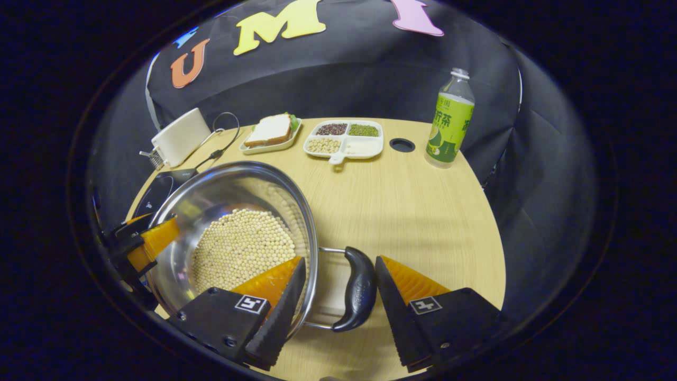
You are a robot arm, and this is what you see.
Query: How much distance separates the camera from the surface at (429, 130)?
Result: Around 37.2 cm.
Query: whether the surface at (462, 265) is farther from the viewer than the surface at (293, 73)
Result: No
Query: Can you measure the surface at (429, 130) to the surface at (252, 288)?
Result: About 48.6 cm, straight-line.
